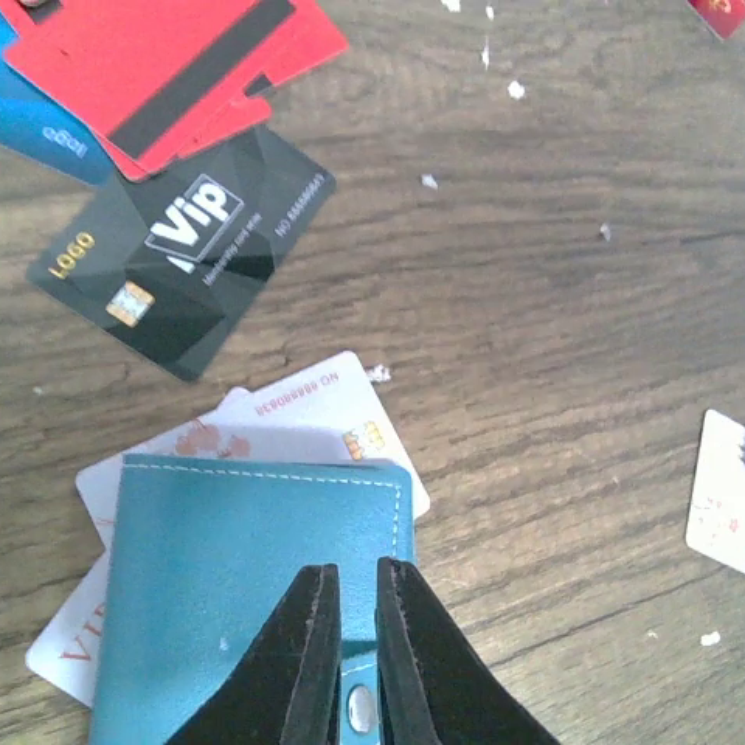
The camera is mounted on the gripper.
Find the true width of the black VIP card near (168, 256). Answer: 5.4 centimeters.
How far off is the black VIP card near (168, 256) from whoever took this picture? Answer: 17.6 centimeters.
